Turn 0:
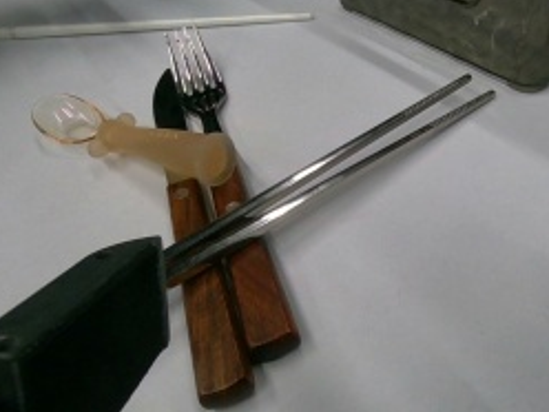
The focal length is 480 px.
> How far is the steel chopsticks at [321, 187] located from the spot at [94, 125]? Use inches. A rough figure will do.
5 inches
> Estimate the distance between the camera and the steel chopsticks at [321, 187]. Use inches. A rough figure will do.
7 inches
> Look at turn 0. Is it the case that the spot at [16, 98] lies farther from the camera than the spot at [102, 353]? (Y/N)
Y
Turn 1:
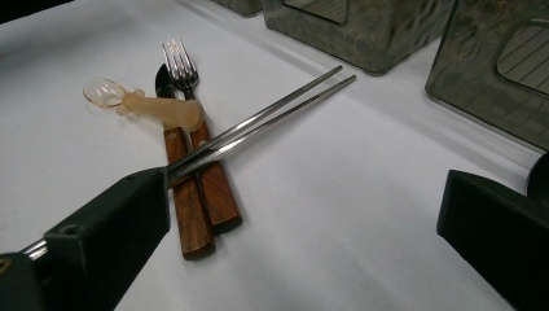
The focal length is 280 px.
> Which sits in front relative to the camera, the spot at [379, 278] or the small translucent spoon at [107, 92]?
The spot at [379, 278]
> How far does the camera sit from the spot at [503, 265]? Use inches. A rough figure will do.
3 inches
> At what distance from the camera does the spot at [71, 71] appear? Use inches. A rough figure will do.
12 inches
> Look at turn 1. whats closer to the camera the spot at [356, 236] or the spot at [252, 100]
The spot at [356, 236]
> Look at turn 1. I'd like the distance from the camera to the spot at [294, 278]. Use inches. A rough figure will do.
5 inches
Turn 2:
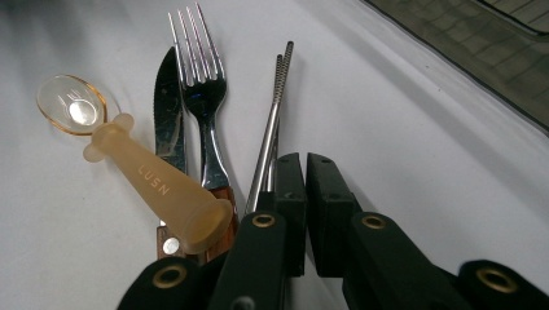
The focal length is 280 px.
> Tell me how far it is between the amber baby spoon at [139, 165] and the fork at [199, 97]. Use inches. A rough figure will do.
2 inches
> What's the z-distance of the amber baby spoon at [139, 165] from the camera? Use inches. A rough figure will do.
4 inches
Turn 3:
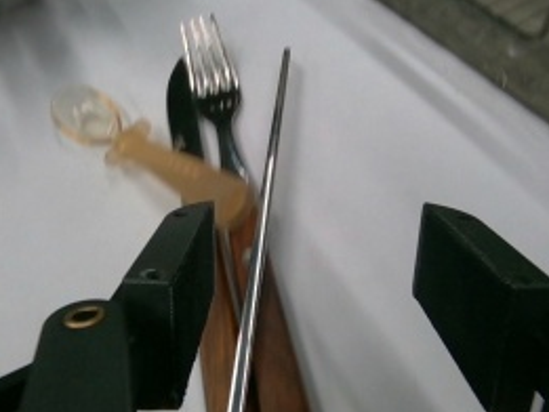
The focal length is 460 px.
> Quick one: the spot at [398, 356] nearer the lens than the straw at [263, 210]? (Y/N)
Y
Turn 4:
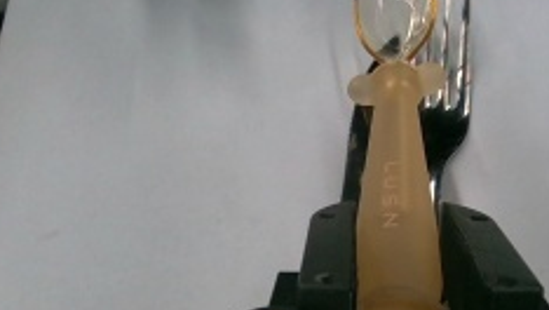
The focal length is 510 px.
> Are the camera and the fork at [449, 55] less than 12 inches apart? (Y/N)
Y
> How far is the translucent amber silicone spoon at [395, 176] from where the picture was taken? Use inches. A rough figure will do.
4 inches
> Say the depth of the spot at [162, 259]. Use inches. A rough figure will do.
6 inches
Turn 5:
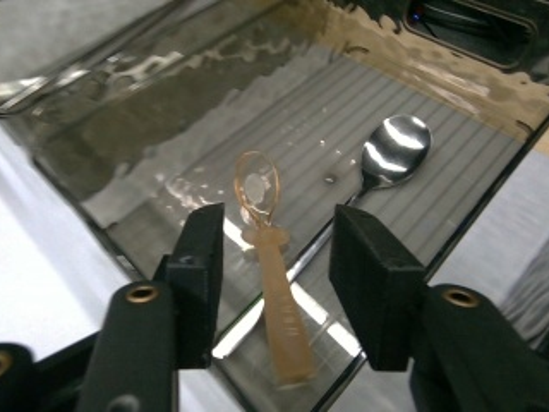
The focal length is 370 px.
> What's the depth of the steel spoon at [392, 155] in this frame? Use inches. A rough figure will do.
9 inches
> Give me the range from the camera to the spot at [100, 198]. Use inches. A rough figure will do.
9 inches
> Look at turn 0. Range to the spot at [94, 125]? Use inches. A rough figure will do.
10 inches
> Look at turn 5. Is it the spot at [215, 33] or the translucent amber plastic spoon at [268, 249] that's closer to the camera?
The translucent amber plastic spoon at [268, 249]
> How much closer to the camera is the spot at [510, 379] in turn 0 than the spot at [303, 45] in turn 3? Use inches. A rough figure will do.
5 inches
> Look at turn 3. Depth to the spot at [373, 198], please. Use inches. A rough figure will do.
7 inches
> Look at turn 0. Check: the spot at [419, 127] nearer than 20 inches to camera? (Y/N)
Y
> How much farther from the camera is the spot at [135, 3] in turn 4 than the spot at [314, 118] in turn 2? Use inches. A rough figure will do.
4 inches
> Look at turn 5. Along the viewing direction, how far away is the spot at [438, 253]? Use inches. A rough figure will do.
8 inches
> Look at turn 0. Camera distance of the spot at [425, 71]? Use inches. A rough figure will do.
9 inches
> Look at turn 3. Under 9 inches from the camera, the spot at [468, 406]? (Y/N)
Y
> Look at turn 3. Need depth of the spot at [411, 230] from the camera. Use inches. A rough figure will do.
7 inches
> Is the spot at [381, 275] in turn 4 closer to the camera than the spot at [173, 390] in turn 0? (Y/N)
Y
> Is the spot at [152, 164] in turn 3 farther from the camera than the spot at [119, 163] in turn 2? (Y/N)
Y
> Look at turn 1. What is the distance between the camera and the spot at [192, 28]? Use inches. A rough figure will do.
13 inches
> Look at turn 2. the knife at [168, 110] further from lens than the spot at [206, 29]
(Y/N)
N
